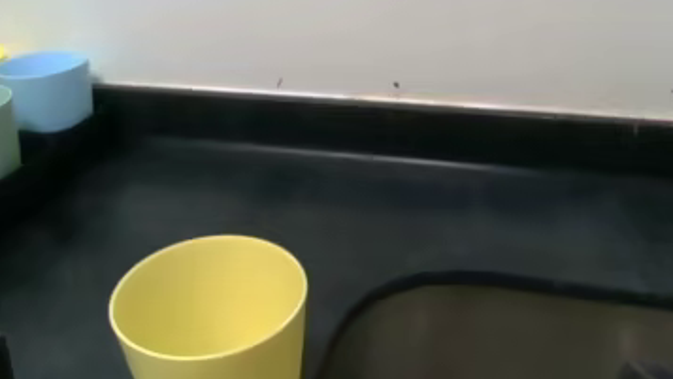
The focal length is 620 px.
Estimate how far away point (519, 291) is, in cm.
37.7
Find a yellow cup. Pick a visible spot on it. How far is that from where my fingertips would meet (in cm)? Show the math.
Where the fingertips would meet: pixel (316, 346), depth: about 9.8 cm
Yellow cup: pixel (206, 313), depth: about 29.2 cm
Forward = object depth - fingertip depth = 29.2 - 9.8 = 19.4 cm
Right of the fingertips: about -5.1 cm
Down from the fingertips: about 4.3 cm
Straight-line distance = sqrt(forward^2 + right^2 + down^2) = sqrt(19.4^2 + (-5.1)^2 + 4.3^2) = 20.5 cm
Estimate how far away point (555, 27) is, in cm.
47.3
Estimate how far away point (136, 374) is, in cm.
24.6
